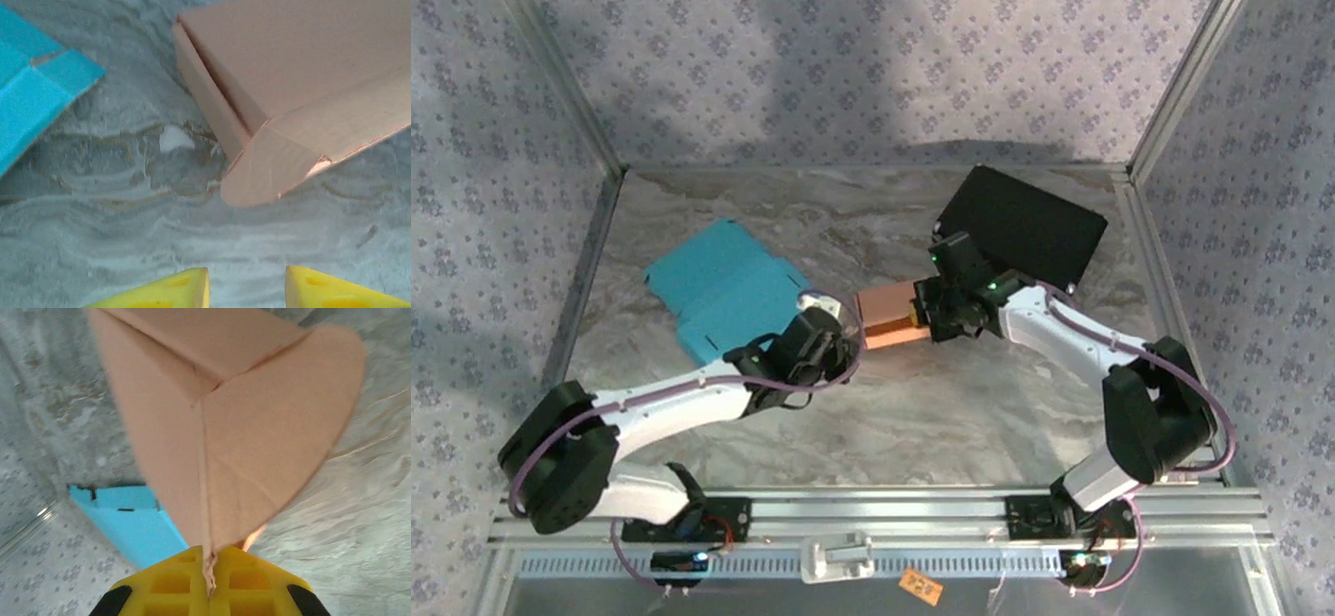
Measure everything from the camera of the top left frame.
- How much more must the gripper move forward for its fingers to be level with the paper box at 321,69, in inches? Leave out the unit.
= 2.6
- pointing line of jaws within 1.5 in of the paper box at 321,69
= No
